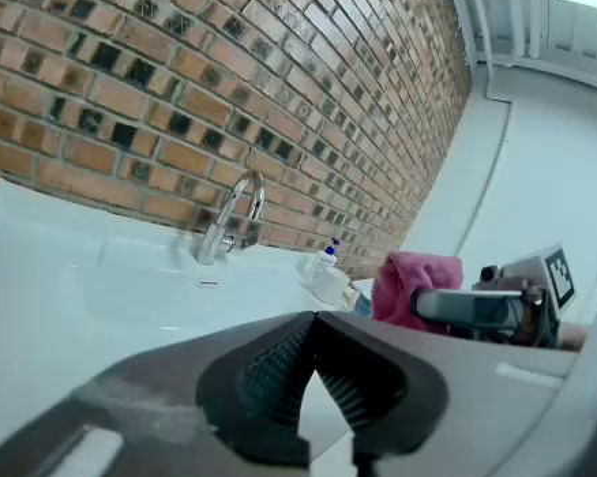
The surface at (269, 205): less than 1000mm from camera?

Yes

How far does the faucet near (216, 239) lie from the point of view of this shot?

About 483mm

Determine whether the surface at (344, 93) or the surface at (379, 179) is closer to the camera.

The surface at (344, 93)

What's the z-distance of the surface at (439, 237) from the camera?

About 1327mm

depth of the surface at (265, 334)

About 84mm

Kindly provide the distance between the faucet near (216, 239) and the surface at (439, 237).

About 1486mm

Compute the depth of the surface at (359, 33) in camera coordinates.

About 452mm

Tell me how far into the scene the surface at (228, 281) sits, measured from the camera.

About 493mm

